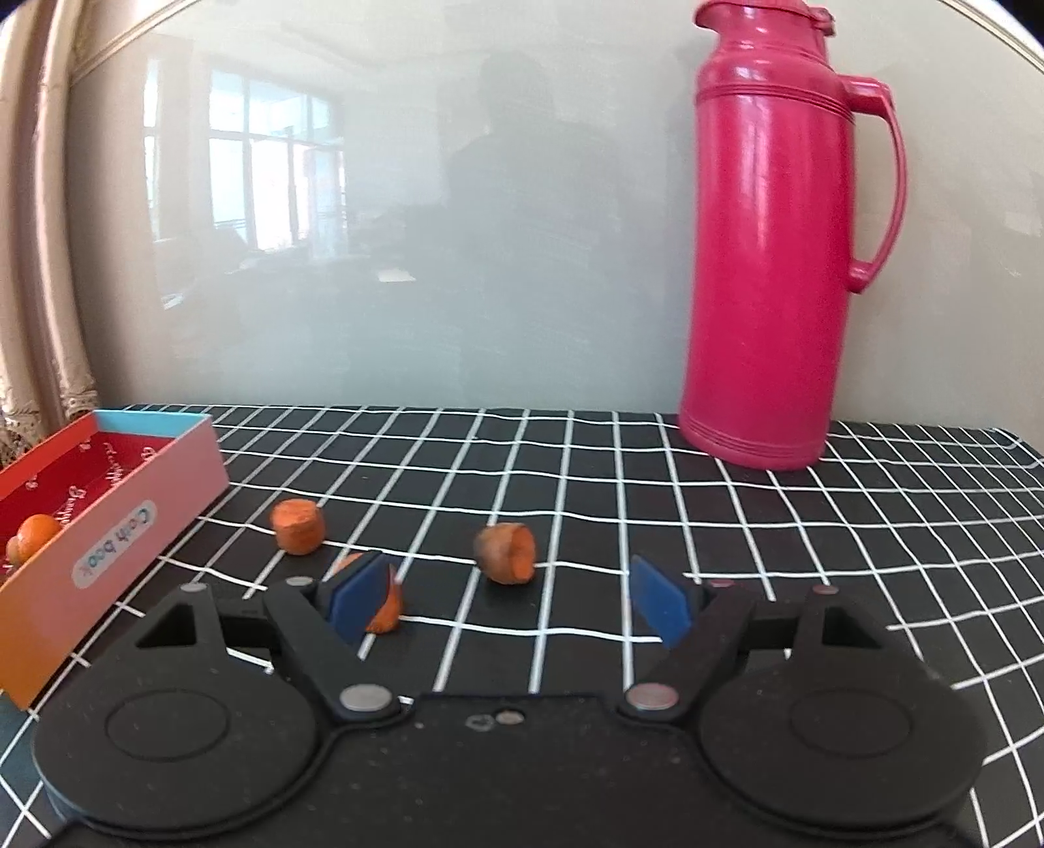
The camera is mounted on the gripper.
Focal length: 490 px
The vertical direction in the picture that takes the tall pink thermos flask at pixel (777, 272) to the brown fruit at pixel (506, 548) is down.
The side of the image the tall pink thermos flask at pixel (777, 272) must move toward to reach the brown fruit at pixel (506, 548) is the left.
